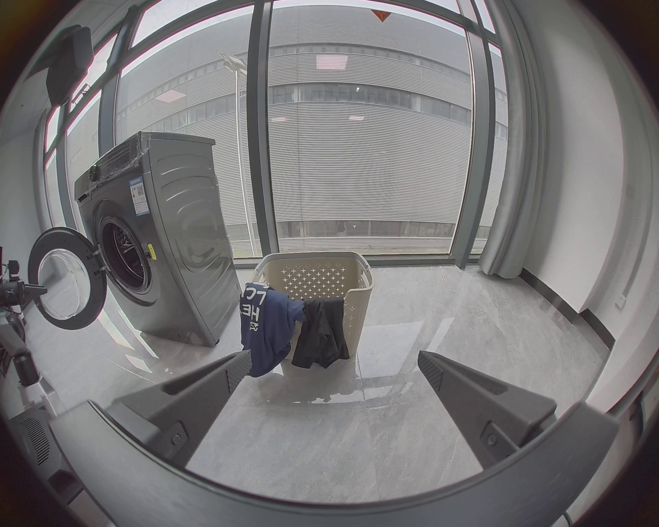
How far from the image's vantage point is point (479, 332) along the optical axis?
0.711 m

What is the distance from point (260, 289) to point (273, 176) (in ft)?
2.948

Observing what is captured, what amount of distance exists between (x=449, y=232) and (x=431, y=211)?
10.95 inches

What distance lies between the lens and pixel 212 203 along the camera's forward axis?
0.672 m

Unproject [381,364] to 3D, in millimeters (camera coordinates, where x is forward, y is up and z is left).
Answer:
(628, -399, -205)

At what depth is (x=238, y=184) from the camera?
1.056 m

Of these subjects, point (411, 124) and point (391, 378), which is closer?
point (391, 378)

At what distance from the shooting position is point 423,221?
1266 mm

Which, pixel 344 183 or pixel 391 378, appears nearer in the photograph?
pixel 391 378

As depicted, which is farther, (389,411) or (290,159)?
(290,159)

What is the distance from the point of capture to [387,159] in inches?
40.99

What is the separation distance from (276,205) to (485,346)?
146.1 cm

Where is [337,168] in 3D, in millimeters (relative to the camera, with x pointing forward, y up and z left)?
(1067, 606, -51)

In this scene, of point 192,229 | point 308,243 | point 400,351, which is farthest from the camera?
point 308,243

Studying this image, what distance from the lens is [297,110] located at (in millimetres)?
870

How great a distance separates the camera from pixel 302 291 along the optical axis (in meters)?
0.771

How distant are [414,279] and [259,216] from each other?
1.100 m

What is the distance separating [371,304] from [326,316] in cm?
52.8

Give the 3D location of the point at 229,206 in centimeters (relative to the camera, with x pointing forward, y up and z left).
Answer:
(112.4, 40.3, 70.8)

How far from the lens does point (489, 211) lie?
1145 mm

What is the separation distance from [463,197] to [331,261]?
1.249 metres

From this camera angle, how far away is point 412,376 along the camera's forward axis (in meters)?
0.569

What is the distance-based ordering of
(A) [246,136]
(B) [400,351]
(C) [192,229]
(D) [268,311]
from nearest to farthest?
(D) [268,311], (C) [192,229], (B) [400,351], (A) [246,136]
